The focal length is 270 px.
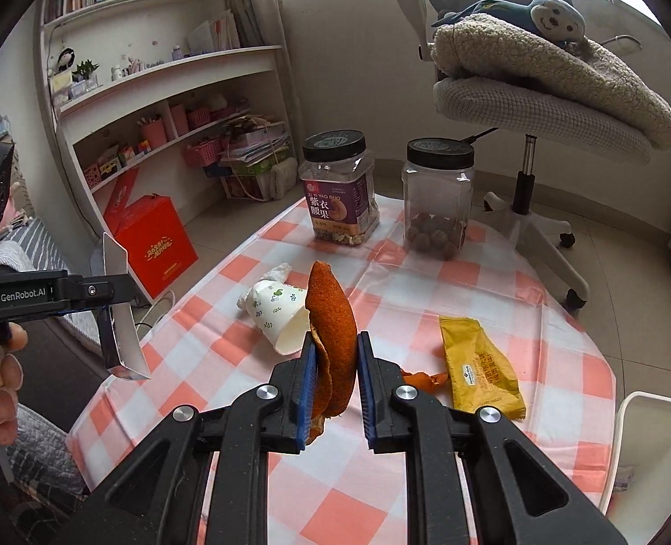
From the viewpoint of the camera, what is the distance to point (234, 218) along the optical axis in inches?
47.69

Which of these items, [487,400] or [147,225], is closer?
[487,400]

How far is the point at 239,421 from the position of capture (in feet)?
0.207

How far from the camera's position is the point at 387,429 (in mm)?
65

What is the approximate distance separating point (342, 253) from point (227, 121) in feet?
3.856

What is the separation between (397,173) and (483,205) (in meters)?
0.458

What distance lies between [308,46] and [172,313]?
1265 mm

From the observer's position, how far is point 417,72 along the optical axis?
86.7 centimetres

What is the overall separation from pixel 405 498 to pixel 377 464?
4.3 centimetres

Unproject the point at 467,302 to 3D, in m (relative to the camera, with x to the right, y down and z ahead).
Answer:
(0.165, 0.038, 0.313)

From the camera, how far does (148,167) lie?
3.270 ft

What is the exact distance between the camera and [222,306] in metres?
0.381

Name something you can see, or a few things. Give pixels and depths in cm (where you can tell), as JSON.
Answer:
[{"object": "white bin", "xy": [648, 450]}, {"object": "tipped paper cup", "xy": [279, 315], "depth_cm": 28.3}, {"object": "red box", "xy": [150, 246], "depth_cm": 80.0}, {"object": "yellow snack wrapper", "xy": [480, 370], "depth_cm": 23.8}, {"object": "office chair", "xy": [533, 117], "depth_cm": 27.0}]

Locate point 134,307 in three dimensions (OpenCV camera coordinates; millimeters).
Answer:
(-763, 131, 827)

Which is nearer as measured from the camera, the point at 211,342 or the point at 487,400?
the point at 487,400

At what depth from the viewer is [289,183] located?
1.311 meters

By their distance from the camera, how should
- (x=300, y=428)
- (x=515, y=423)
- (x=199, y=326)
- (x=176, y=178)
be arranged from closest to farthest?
(x=300, y=428)
(x=515, y=423)
(x=199, y=326)
(x=176, y=178)

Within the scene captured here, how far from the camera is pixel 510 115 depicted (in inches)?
11.30
